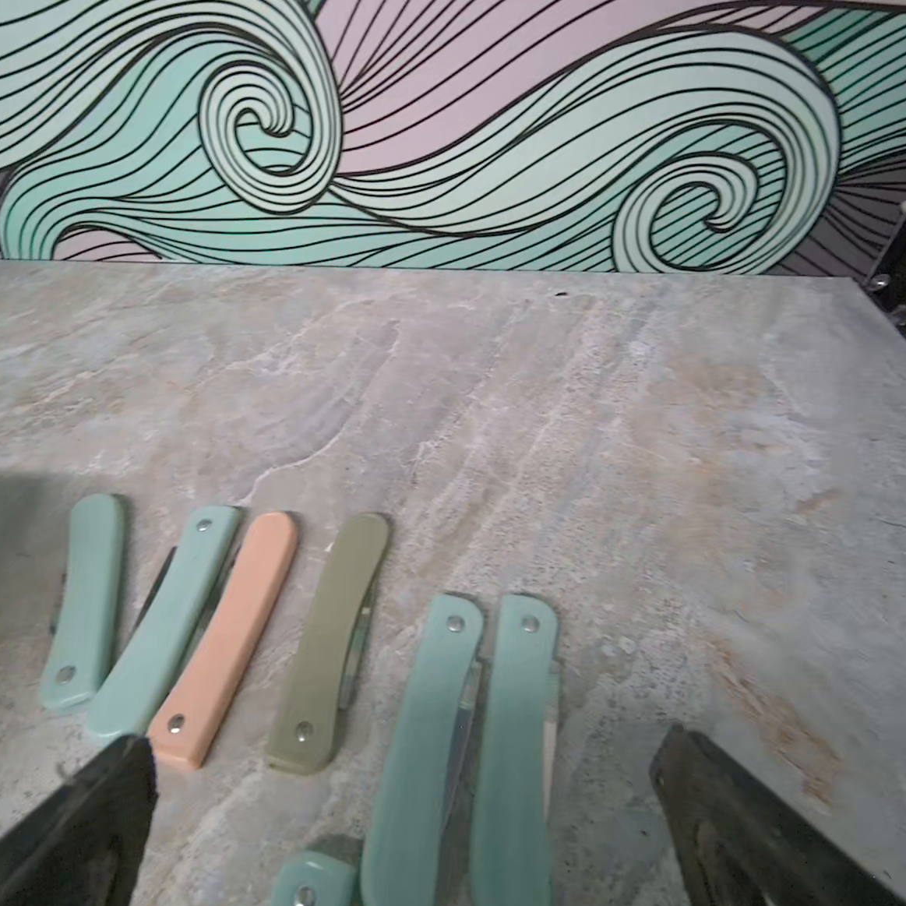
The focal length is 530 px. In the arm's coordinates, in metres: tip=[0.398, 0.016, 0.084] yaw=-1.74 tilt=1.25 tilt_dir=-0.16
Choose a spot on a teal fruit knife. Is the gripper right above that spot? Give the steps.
Teal fruit knife: pixel (427, 751)
Where the gripper would land: (408, 855)
Error right in the picture ≈ 0.007 m
Error up in the picture ≈ 0.026 m
Picture right, in the arm's axes = (cos(yaw), sin(yaw)) = (cos(-1.74), sin(-1.74)) = (-0.168, -0.986)
Picture up, in the arm's axes = (-sin(yaw), cos(yaw)) = (0.986, -0.168)
Move = error right × picture right + error up × picture up = 0.007 × (-0.168, -0.986) + 0.026 × (0.986, -0.168) = (0.024, -0.011) m
Target = tip + move = (0.398, 0.016) + (0.024, -0.011) = (0.422, 0.005) m
Distance to move = √(0.024² + (-0.011)²) = 0.026 m
Lined up (within 0.02 m)? 0.026 ≥ 0.02, so no
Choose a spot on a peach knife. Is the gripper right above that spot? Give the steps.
Peach knife: pixel (188, 718)
Where the gripper would land: (408, 855)
Error right in the picture ≈ -0.073 m
Error up in the picture ≈ 0.036 m
Picture right, in the arm's axes = (cos(yaw), sin(yaw)) = (cos(-1.74), sin(-1.74)) = (-0.168, -0.986)
Picture up, in the arm's axes = (-sin(yaw), cos(yaw)) = (0.986, -0.168)
Move = error right × picture right + error up × picture up = -0.073 × (-0.168, -0.986) + 0.036 × (0.986, -0.168) = (0.048, 0.066) m
Target = tip + move = (0.398, 0.016) + (0.048, 0.066) = (0.446, 0.082) m
Distance to move = √(0.048² + 0.066²) = 0.082 m
Lined up (within 0.02 m)? 0.082 ≥ 0.02, so no
